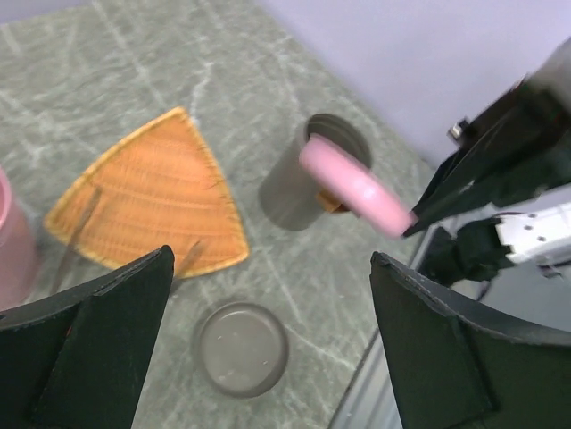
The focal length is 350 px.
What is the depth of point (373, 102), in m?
0.824
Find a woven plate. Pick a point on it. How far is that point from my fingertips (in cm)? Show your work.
Where the fingertips would meet: pixel (270, 258), depth: about 14.9 cm
Woven plate: pixel (165, 192), depth: about 47.6 cm
Ahead = object depth - fingertip depth = 47.6 - 14.9 = 32.7 cm
Right of the fingertips: about -15.6 cm
Down from the fingertips: about -5.1 cm
Distance = sqrt(ahead^2 + right^2 + down^2) = sqrt(32.7^2 + (-15.6)^2 + (-5.1)^2) = 36.6 cm
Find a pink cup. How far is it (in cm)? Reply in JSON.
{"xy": [19, 254], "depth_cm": 30.8}
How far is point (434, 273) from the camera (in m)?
0.610
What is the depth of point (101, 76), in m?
0.524
